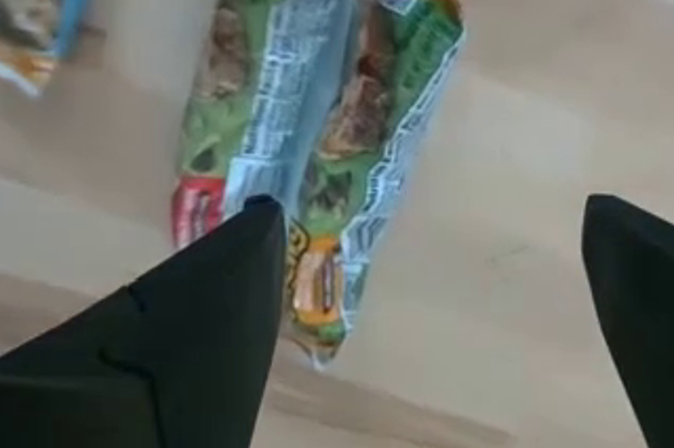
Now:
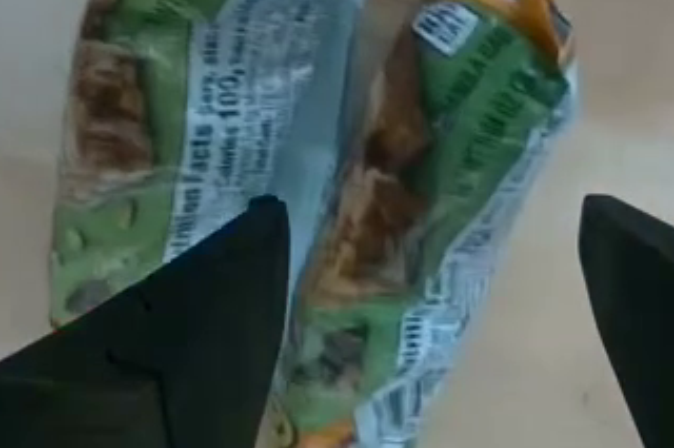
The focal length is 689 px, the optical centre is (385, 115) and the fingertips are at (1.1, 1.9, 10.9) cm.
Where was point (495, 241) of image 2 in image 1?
[423, 123]
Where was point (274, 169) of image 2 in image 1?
[305, 93]
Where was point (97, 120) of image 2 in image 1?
[221, 51]
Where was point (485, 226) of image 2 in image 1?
[418, 111]
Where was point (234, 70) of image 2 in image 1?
[289, 33]
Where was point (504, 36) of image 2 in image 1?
[431, 5]
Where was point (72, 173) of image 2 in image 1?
[203, 81]
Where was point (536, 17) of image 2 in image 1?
out of view
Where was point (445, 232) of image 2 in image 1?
[398, 113]
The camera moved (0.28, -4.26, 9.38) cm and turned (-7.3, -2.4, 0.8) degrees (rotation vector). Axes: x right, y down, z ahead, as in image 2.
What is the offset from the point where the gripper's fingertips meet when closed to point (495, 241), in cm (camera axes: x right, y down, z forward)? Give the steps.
Match in image 1: (423, 123)
Lens distortion: small
Corrected for the turn = (423, 123) rotated by (7.3, 2.4, -0.8) degrees = (452, 34)
Parallax in y = 34 - 241 = -207 px
Pixels from centre = 34 - 115 = -81 px
Depth = (focal length · move down - pixels from centre · move ahead) / parallax = (689 · (-4.26) - (-81) · 9.38) / (-207) = (-2935.14 - (-759.78)) / (-207) = -2175.36 / (-207) = 10.5 cm
Right of the camera = (x - centre x) · depth / focal length = (495 - 385) · 10.5 / 689 = 1.7 cm
Down from the camera = (y - centre y) · depth / focal length = (241 - 115) · 10.5 / 689 = 1.9 cm
From the fingertips = (right, down, depth) - fingertips = (1.7, 1.9, 10.5) - (1.1, 1.9, 10.9) = (0.6, 0.0, -0.4) cm
Between the fingers? yes
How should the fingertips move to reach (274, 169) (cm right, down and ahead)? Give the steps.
Match in image 1: (305, 93)
Lens distortion: small
Corrected for the turn = (305, 93) rotated by (7.3, 2.4, -0.8) degrees = (332, 5)
Parallax in y = 5 - 169 = -164 px
Pixels from centre = 5 - 115 = -110 px
Depth = (focal length · move down - pixels from centre · move ahead) / parallax = (689 · (-4.26) - (-110) · 9.38) / (-164) = (-2935.14 - (-1031.8)) / (-164) = -1903.34 / (-164) = 11.6 cm
Right of the camera = (x - centre x) · depth / focal length = (274 - 385) · 11.6 / 689 = -1.9 cm
Down from the camera = (y - centre y) · depth / focal length = (169 - 115) · 11.6 / 689 = 0.9 cm
From the fingertips = (right, down, depth) - fingertips = (-1.9, 0.9, 11.6) - (1.1, 1.9, 10.9) = (-3.0, -1.0, 0.7) cm
Between the fingers? maybe
